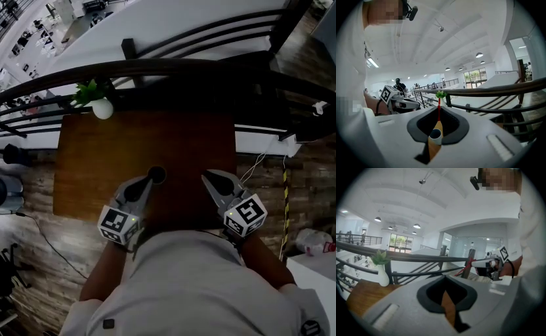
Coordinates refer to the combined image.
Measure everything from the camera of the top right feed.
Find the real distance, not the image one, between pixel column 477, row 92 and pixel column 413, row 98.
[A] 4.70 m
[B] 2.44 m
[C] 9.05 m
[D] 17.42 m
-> B
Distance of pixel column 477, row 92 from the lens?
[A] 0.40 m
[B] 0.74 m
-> A
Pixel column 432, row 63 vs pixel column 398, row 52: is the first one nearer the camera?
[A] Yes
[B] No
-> B
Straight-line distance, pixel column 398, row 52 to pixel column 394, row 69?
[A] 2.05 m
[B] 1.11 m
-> A
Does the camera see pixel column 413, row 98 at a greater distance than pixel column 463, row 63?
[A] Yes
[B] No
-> B
